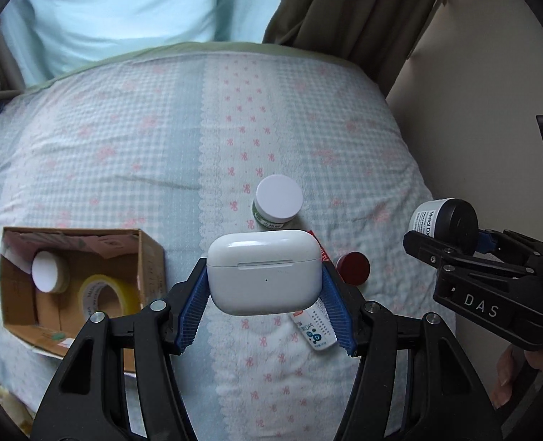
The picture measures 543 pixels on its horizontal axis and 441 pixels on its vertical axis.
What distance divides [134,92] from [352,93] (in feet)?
1.811

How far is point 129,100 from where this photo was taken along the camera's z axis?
1.203 ft

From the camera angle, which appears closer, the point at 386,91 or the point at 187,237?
the point at 187,237

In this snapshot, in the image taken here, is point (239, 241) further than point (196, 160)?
No

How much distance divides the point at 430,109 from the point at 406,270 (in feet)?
1.765

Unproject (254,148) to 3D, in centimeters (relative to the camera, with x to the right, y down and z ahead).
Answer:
(-3.0, -12.9, 38.0)

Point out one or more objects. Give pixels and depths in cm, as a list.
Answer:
- white-lidded green jar [276, 202]: 30.4 cm
- checked bedspread [123, 150]: 33.1 cm
- red-lidded jar [354, 268]: 31.0 cm
- white tube [314, 327]: 26.9 cm
- white earbud case [264, 271]: 9.8 cm
- open cardboard box [152, 271]: 23.3 cm

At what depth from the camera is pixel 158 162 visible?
0.337m

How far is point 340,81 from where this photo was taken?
495mm

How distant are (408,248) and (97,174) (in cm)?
46.9

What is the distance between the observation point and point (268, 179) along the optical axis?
0.313 meters

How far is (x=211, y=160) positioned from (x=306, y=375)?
0.385 meters

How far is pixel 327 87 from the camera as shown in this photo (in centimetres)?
47.4

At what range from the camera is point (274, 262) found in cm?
9.9

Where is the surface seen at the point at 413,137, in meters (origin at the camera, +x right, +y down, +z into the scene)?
(0.499, -0.282, 0.611)

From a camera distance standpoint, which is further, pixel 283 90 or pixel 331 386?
pixel 283 90

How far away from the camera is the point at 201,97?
1.306ft

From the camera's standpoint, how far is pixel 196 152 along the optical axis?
14.03 inches
